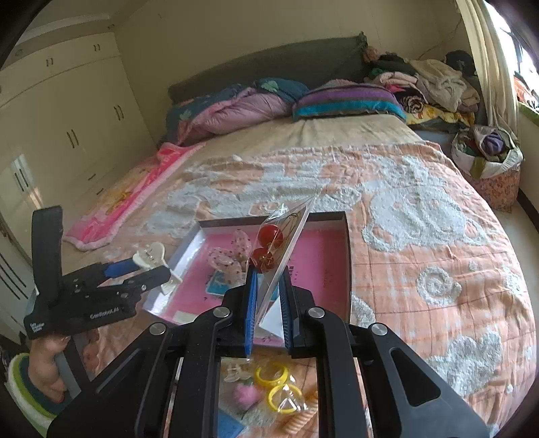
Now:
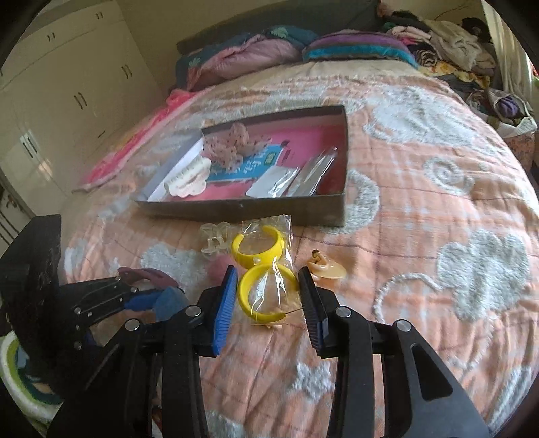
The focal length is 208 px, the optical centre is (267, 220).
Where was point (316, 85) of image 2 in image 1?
[311, 160]
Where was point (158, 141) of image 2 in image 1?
[151, 213]
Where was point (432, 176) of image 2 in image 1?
[423, 291]
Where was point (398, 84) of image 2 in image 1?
[392, 154]
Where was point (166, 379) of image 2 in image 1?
on the gripper
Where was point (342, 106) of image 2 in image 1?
[342, 209]
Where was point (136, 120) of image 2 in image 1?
[126, 166]
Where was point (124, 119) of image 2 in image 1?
[114, 164]
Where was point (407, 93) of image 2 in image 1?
[402, 168]
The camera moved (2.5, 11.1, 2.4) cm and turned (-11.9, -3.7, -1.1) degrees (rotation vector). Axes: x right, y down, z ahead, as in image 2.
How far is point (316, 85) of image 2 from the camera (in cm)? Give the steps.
Match in image 1: (311, 160)
Lens distortion: too large to triangulate
Estimated depth ≈ 51.7 cm
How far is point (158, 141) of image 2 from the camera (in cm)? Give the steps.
Match in image 1: (151, 213)
Lens distortion: too large to triangulate
Estimated depth ≈ 61.1 cm
